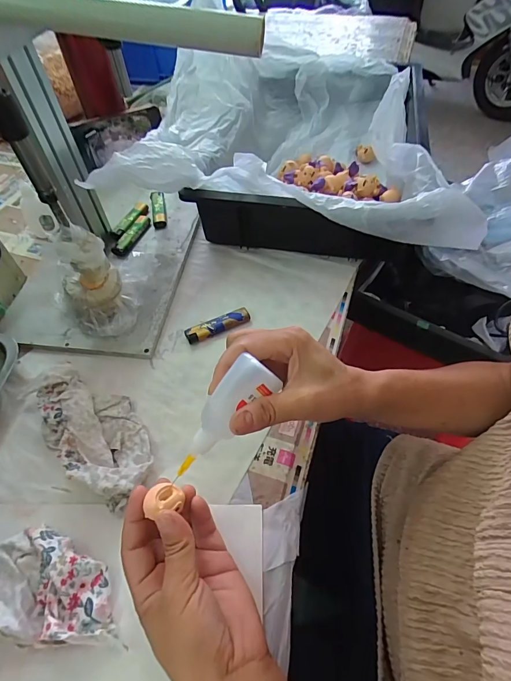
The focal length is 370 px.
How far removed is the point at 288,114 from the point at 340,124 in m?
0.102

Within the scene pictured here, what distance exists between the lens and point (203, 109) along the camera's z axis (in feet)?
1.887

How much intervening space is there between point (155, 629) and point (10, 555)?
0.142 meters

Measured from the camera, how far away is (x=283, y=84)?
68.9cm

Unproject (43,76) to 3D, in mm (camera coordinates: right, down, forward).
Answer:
(-221, -275, 388)

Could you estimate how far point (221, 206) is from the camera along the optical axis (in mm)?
470

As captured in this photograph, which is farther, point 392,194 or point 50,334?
point 392,194

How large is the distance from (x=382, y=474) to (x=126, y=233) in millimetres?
464

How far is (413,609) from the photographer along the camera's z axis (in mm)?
288

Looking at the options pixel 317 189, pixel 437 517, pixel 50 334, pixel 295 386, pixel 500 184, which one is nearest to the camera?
pixel 295 386

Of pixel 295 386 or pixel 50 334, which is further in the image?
pixel 50 334

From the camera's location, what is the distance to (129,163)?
0.408 meters

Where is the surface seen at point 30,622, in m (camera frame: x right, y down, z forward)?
(-0.166, 0.208, 0.276)

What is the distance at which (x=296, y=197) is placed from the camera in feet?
1.429

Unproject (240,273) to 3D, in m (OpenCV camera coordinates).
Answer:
(-0.021, -0.091, 0.508)

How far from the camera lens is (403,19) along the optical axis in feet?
3.222

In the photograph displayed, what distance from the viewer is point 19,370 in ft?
1.408

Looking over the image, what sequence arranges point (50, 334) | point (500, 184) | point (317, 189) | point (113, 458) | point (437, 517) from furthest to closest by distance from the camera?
point (500, 184), point (317, 189), point (50, 334), point (113, 458), point (437, 517)

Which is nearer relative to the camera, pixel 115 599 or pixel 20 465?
pixel 115 599

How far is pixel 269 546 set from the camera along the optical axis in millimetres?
315

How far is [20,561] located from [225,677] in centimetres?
18.6

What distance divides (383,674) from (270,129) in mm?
756

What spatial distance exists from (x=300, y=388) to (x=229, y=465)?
13.4 centimetres
